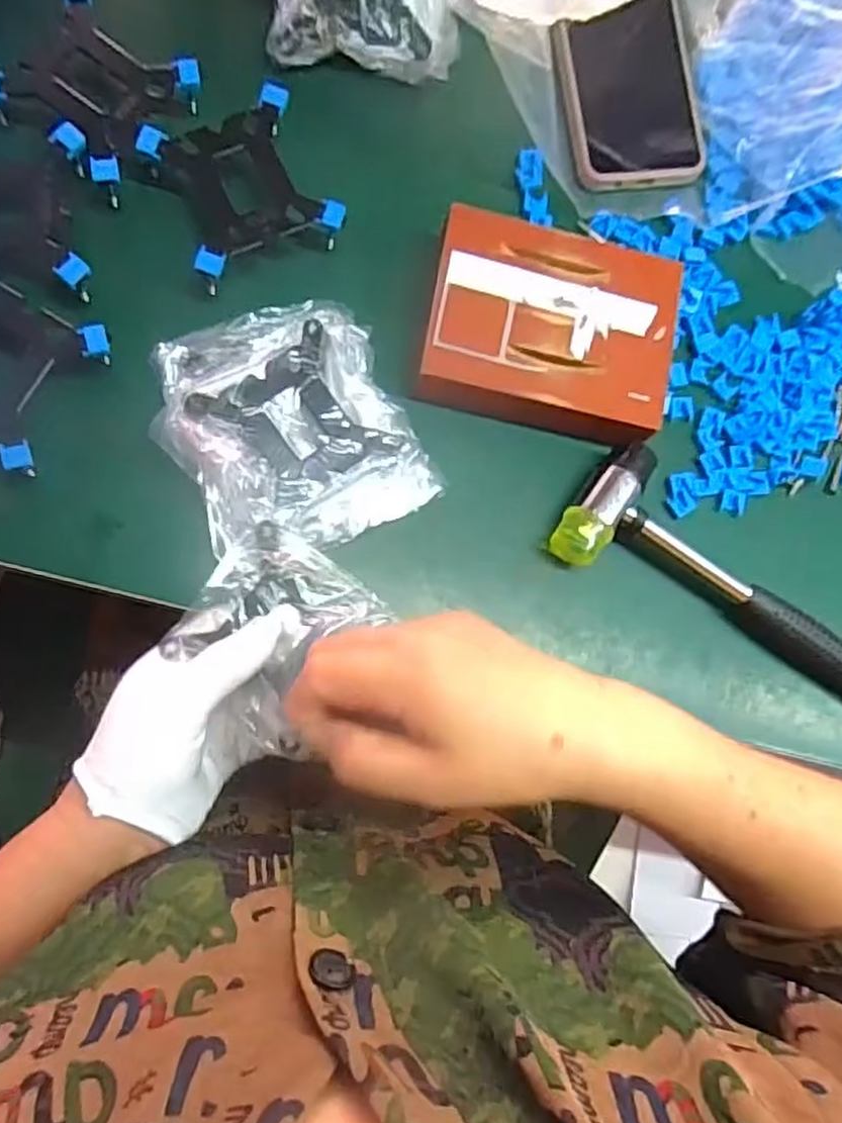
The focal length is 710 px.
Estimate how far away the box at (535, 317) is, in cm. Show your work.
Endpoints: (431, 299), (672, 359)
Real size ≈ 14.2 cm
Size in pixels = √((672 − 431)² + (359 − 299)²) = 248 px
Depth = focal length × real size / size in pixels = 710 × 14.2 / 248 = 40.7 cm
